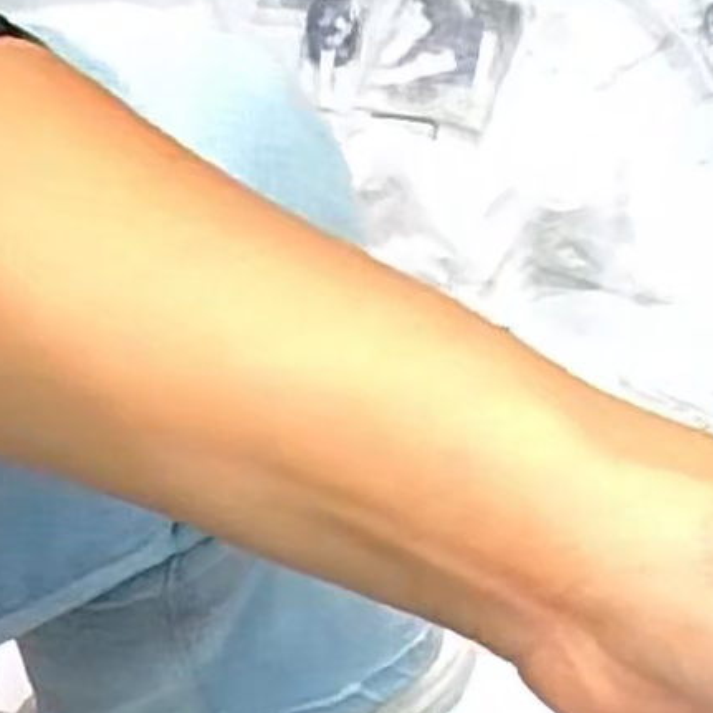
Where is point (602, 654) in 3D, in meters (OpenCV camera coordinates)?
(0.036, 0.043, 0.161)

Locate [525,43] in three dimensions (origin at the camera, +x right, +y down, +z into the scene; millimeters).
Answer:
(121, -218, 832)

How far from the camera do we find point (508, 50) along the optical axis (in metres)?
0.83

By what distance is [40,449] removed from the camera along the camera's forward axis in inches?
8.21

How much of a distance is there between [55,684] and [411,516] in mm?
286

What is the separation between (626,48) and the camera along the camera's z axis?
2.694 feet

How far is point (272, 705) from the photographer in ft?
1.60

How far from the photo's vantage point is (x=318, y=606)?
1.441 ft

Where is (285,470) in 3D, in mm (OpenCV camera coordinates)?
(-11, 18, 178)

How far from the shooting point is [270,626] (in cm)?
43.2

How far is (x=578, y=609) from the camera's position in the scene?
6.24 inches

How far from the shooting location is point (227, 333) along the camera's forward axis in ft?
0.58

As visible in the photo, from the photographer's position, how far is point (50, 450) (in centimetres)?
20.8
